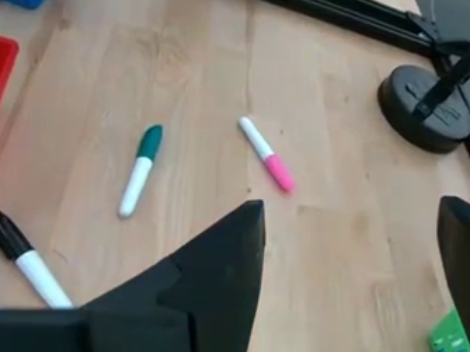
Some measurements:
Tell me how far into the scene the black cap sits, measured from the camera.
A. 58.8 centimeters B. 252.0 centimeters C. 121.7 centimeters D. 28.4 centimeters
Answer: D
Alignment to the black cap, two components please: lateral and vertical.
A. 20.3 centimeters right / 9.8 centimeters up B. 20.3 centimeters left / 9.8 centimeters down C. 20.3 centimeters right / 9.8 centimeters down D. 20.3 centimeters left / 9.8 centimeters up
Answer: B
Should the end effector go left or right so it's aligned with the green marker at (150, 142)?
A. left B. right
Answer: A
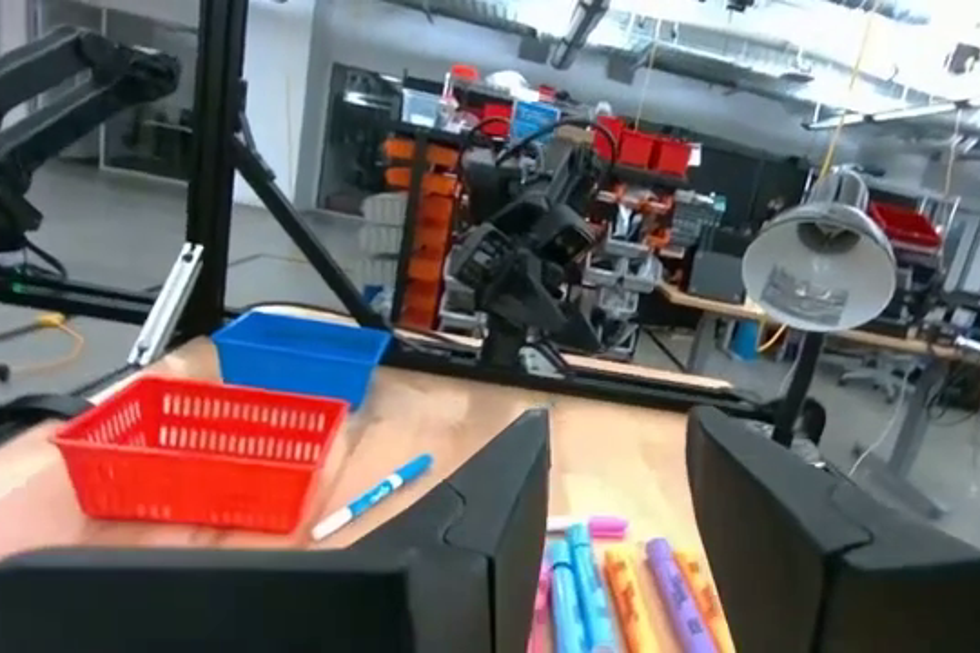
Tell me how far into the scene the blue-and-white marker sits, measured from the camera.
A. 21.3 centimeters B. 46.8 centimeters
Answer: B
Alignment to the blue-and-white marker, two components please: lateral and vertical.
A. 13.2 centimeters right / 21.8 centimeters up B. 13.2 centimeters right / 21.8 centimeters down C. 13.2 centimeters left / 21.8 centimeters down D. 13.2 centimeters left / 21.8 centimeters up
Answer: C
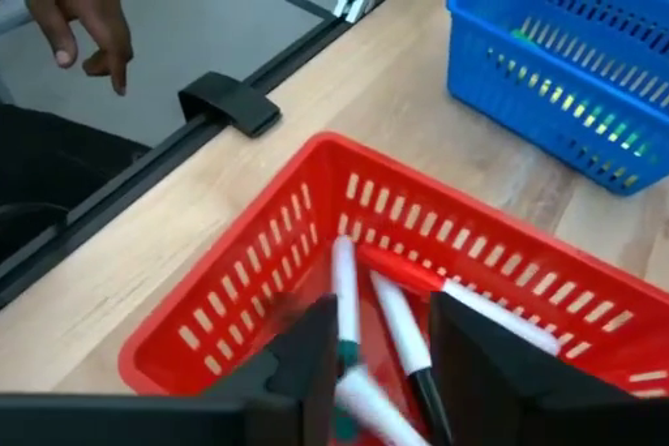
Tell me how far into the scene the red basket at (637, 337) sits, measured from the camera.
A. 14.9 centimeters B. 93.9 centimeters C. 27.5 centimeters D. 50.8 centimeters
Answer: A
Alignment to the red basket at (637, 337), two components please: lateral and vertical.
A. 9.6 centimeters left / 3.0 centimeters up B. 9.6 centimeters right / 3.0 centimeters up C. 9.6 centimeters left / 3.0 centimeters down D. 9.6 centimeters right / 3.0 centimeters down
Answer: D
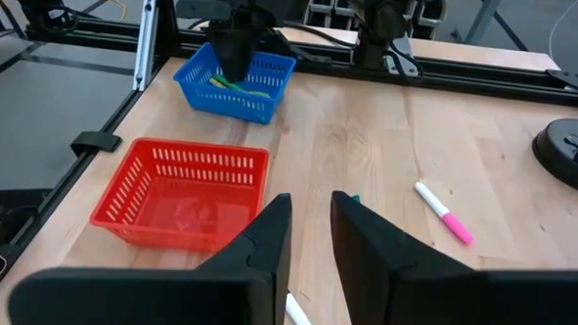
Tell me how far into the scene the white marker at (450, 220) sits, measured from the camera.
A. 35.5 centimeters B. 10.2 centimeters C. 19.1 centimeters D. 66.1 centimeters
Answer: A
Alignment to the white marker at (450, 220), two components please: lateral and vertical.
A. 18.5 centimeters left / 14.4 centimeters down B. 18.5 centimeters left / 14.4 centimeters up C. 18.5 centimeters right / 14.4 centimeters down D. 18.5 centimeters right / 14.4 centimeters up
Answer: C
